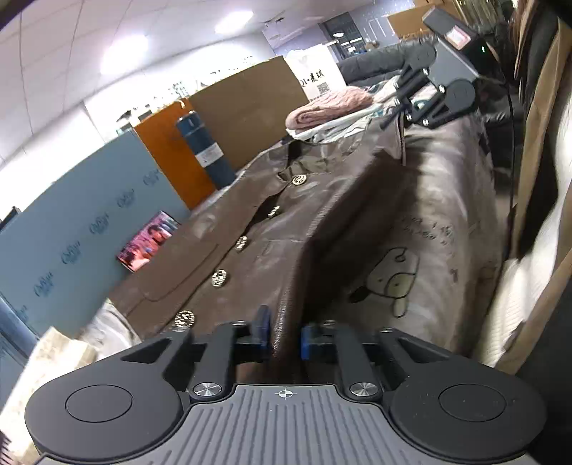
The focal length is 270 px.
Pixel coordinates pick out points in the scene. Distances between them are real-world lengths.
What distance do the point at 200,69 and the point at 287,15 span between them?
7.698 feet

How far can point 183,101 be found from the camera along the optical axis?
0.63 meters

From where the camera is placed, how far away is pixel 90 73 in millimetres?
2278

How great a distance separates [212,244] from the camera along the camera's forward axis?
1.216ft

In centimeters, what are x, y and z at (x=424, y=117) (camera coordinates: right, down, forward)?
(17.3, -16.2, 27.7)

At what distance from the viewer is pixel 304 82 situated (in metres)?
0.91

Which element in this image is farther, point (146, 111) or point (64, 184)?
point (146, 111)

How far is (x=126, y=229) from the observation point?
20.15 inches

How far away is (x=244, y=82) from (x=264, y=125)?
166 mm

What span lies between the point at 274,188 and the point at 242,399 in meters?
0.38

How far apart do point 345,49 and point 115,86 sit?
4901 millimetres

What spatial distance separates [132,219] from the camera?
0.53 m

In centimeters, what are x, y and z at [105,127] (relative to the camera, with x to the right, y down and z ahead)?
(-287.5, -186.8, 320.4)

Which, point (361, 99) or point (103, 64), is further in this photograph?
point (103, 64)

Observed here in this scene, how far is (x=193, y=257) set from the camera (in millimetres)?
369

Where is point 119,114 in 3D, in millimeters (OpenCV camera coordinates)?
(-2710, -2127, 3307)

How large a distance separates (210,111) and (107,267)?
1.740ft

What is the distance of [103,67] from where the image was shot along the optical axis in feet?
7.96

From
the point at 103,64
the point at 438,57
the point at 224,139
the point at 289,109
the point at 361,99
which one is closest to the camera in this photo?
the point at 438,57

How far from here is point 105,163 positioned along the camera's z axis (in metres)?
0.48

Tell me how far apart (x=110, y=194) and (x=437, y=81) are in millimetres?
629

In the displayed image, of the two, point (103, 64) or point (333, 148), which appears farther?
point (103, 64)

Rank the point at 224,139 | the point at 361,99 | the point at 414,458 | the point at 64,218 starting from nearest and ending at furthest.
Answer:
the point at 414,458
the point at 64,218
the point at 361,99
the point at 224,139
